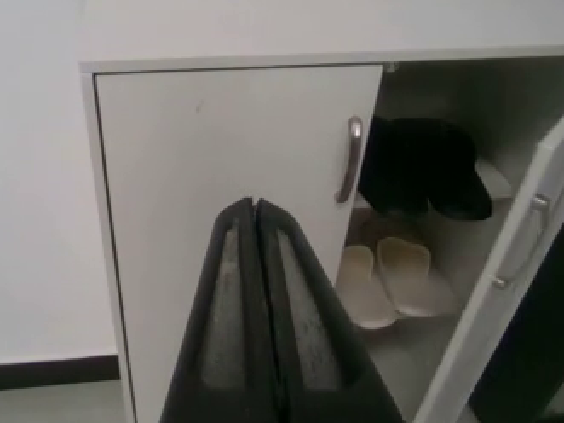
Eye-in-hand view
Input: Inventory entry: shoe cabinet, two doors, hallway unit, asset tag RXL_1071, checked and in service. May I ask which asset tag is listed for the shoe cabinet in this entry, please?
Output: RXL_1071
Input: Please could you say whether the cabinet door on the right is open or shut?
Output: The door on the right is open.
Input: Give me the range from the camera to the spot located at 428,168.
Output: around 75.8 cm
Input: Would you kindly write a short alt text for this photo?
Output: A gripper points toward a white cabinet with footwear on its shelves.
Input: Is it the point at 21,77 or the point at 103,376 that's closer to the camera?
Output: the point at 21,77
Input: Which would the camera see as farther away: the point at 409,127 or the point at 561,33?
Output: the point at 409,127
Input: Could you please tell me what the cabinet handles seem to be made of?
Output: Metal, by the look of it
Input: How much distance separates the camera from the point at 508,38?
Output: around 58.6 cm
